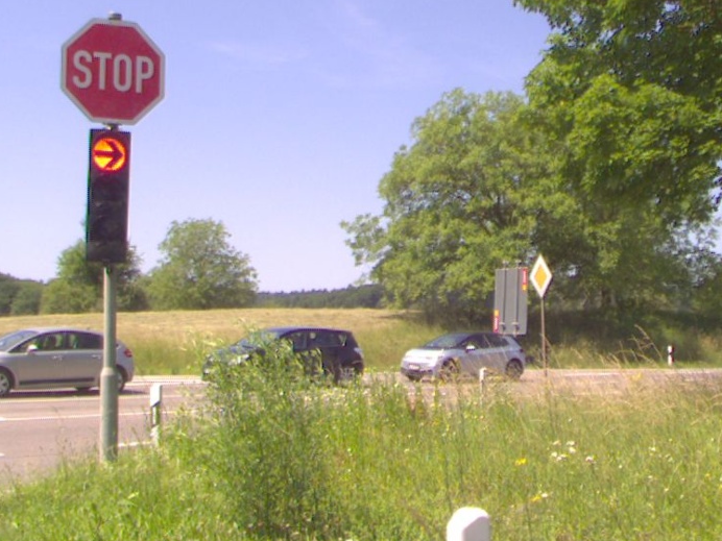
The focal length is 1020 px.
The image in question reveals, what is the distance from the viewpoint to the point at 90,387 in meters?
25.0

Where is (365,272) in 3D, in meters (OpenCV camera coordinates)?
(0.35, 0.14, 54.70)

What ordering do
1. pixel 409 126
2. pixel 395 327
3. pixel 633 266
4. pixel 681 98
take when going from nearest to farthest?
pixel 681 98
pixel 395 327
pixel 409 126
pixel 633 266

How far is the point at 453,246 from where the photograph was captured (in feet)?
171

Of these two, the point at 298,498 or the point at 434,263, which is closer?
the point at 298,498

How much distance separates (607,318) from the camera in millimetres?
56645

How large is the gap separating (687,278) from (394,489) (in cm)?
5374

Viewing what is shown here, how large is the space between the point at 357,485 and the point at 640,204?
415 inches

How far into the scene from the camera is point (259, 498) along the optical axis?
650cm

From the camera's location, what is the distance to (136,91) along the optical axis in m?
9.54

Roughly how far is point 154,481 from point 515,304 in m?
36.8

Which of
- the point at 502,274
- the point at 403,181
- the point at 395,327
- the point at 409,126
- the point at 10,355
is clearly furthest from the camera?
the point at 409,126

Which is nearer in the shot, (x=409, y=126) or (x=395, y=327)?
(x=395, y=327)

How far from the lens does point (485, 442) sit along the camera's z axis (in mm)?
8391

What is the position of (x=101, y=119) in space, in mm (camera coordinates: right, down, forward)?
(-2302, -1299, 9440)

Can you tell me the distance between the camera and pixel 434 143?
52.0 metres

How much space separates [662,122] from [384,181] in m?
42.6

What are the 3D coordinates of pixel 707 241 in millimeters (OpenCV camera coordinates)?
(19952, -1614, 57832)

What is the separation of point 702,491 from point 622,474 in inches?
22.2

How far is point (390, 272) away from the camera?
53.1 m

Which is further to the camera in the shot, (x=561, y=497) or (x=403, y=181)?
(x=403, y=181)

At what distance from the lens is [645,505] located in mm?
6475

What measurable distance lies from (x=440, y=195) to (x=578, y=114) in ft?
126
